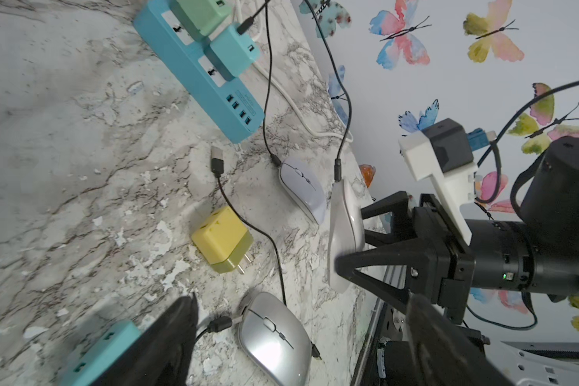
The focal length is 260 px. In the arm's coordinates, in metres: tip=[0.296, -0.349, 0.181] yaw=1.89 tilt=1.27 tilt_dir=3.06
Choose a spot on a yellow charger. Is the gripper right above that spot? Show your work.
Yellow charger: pixel (222, 239)
Where the gripper would land: (123, 325)
Offset right in the image ≈ 0.059 m
Offset up in the image ≈ 0.066 m
Image right, in the arm's axes = (cos(yaw), sin(yaw)) = (cos(1.89), sin(1.89)) = (-0.314, 0.949)
Image up, in the arm's axes = (-sin(yaw), cos(yaw)) = (-0.949, -0.314)
Move = offset right × image right + offset up × image up = 0.059 × (-0.314, 0.949) + 0.066 × (-0.949, -0.314) = (-0.081, 0.035) m
New position = tip + move = (0.296, -0.349) + (-0.081, 0.035) = (0.215, -0.314) m
Distance to move = √((-0.081)² + 0.035²) = 0.088 m
Lined up (within 0.02 m)? 0.088 ≥ 0.02, so no
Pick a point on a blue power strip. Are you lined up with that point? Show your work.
Blue power strip: pixel (225, 98)
Where the gripper would land: (123, 325)
Offset right in the image ≈ 0.027 m
Offset up in the image ≈ 0.206 m
Image right, in the arm's axes = (cos(yaw), sin(yaw)) = (cos(1.89), sin(1.89)) = (-0.314, 0.949)
Image up, in the arm's axes = (-sin(yaw), cos(yaw)) = (-0.949, -0.314)
Move = offset right × image right + offset up × image up = 0.027 × (-0.314, 0.949) + 0.206 × (-0.949, -0.314) = (-0.204, -0.039) m
New position = tip + move = (0.296, -0.349) + (-0.204, -0.039) = (0.092, -0.388) m
Distance to move = √((-0.204)² + (-0.039)²) = 0.208 m
Lined up (within 0.02 m)? 0.208 ≥ 0.02, so no
